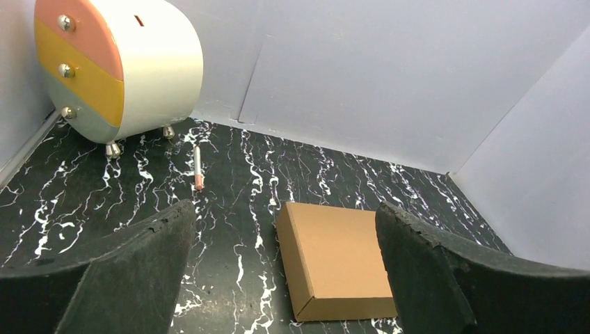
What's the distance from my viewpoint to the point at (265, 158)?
around 72.3 cm

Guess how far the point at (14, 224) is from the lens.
around 39.8 cm

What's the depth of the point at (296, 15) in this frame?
around 66.4 cm

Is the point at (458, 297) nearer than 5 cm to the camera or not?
no

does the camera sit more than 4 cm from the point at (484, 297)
yes

